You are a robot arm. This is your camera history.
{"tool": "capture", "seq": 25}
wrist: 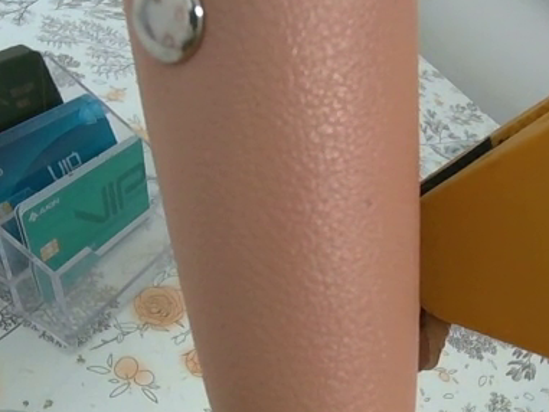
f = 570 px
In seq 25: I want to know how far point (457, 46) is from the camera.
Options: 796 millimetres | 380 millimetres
796 millimetres
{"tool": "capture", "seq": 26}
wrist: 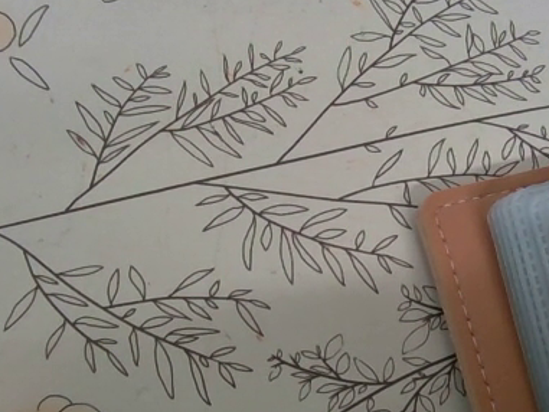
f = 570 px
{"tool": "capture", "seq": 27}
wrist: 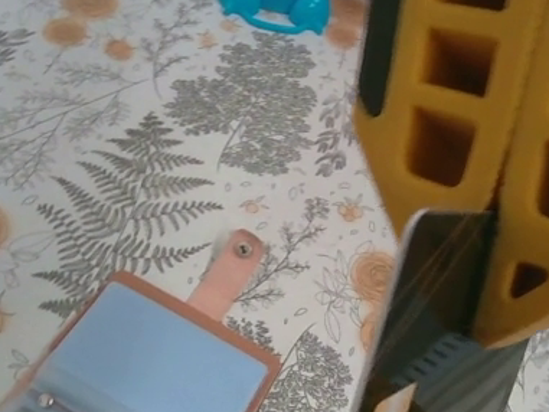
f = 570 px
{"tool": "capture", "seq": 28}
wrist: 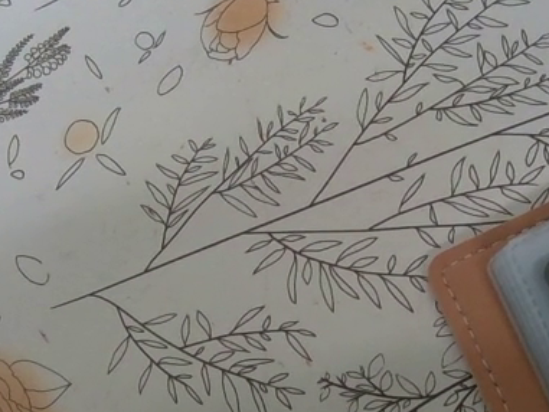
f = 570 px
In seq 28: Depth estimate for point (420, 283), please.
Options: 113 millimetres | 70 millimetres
113 millimetres
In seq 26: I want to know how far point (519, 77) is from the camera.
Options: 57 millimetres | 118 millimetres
118 millimetres
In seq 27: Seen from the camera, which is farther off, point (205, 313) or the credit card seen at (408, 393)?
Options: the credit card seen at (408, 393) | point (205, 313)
point (205, 313)
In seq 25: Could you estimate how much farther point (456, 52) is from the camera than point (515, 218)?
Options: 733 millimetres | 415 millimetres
733 millimetres
